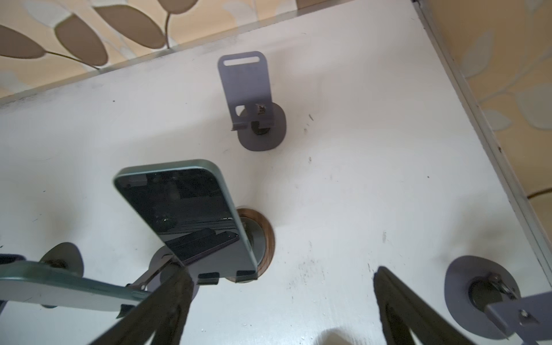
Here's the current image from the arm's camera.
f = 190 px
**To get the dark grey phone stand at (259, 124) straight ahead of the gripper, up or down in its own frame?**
up

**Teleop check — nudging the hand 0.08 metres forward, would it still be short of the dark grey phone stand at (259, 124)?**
yes

